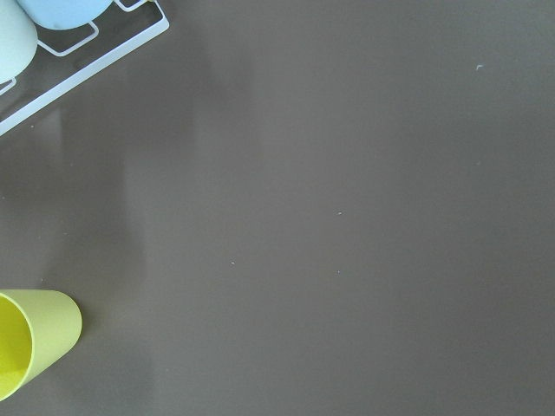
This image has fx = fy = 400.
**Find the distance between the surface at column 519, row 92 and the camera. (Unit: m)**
0.352 meters

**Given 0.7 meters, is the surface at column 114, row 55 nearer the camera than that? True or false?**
true

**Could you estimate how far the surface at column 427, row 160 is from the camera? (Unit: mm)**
351 millimeters

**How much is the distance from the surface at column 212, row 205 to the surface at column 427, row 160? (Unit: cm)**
19.2 centimeters

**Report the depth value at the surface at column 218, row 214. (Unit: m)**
0.357 meters

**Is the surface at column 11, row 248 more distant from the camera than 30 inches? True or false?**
false

